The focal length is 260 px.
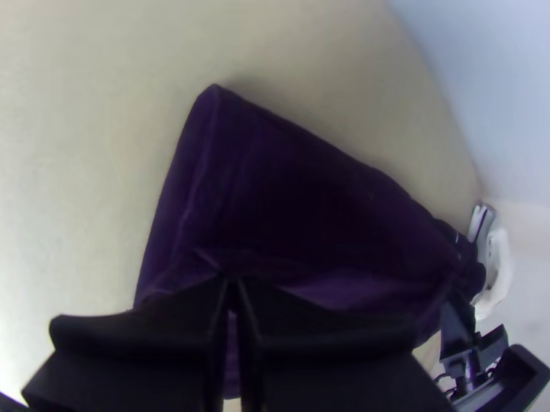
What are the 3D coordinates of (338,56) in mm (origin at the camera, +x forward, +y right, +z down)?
(194, 58, -125)

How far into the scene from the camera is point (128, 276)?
124 millimetres

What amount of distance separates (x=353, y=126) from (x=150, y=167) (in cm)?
16.4

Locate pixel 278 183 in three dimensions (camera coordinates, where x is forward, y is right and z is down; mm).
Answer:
(144, 2, -12)

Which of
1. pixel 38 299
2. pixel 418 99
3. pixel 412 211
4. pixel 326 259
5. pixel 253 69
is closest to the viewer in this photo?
pixel 38 299

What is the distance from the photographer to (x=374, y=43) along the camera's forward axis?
0.23 metres

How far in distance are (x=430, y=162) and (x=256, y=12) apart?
0.947 ft

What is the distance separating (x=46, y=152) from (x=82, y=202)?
3.3cm

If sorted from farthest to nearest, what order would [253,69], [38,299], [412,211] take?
[412,211] > [253,69] > [38,299]

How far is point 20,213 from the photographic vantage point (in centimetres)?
8.6

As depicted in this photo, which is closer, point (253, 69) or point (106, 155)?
point (106, 155)

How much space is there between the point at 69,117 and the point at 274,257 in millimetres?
138

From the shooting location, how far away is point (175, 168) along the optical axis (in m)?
0.13

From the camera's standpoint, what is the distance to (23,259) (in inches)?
3.45

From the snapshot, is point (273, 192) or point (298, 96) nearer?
point (273, 192)

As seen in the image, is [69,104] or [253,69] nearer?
[69,104]

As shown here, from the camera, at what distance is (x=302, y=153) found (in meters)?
0.15

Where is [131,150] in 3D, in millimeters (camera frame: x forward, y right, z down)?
(118, -73, -29)

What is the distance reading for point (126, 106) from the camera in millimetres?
113

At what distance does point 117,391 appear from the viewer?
2.7 centimetres

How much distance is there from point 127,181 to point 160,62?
6.9 centimetres

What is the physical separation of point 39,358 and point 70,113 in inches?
5.89

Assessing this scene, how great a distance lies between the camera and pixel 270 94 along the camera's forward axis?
6.36 inches
